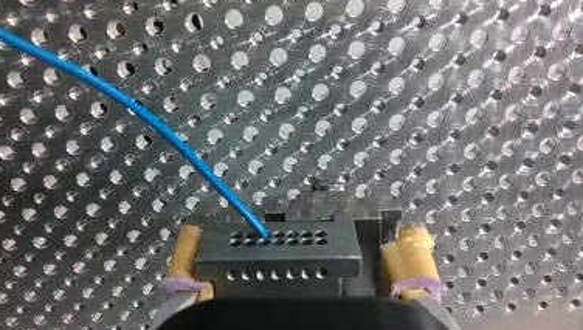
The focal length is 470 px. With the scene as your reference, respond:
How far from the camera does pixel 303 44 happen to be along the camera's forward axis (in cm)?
27.3

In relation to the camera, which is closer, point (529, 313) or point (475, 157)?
point (475, 157)

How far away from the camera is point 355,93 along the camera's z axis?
283 mm

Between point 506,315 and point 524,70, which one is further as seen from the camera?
point 506,315

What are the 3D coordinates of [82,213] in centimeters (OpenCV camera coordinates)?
(-14.5, 3.3, 32.7)

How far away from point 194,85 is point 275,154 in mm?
65

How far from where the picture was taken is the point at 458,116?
285 millimetres

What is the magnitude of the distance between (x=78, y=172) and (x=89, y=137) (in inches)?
1.08

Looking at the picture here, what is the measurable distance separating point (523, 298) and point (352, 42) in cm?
22.1

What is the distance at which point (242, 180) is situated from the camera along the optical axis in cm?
31.7

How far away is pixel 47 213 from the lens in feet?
1.074

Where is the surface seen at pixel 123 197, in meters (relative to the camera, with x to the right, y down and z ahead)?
(-0.115, 0.022, 0.322)

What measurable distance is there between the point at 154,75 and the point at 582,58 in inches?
9.83

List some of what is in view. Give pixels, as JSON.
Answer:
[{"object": "connector", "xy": [273, 254]}]

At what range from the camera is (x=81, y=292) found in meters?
0.354

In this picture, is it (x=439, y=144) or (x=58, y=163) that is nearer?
(x=439, y=144)

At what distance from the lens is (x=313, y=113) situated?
0.289m

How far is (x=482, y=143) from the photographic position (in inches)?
11.43
